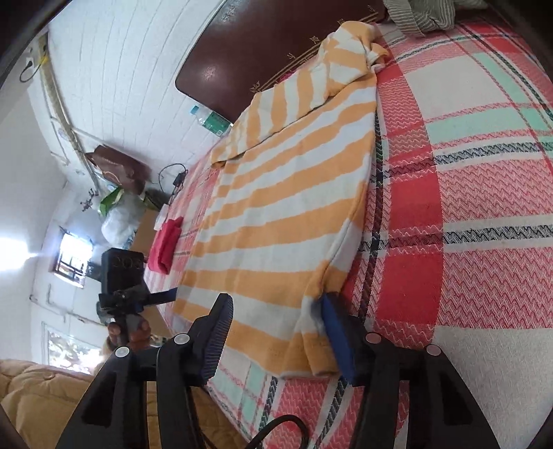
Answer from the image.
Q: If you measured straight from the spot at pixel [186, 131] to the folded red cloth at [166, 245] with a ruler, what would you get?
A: 489 millimeters
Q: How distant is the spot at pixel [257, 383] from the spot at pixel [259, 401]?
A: 15 millimeters
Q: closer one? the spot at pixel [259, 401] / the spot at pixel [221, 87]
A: The spot at pixel [259, 401]
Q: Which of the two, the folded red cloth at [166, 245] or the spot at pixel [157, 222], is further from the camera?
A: The spot at pixel [157, 222]
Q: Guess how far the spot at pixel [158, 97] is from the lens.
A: 528 millimeters
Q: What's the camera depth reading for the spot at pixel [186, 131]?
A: 700 millimeters
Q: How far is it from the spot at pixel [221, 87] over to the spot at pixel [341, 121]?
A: 496 millimeters
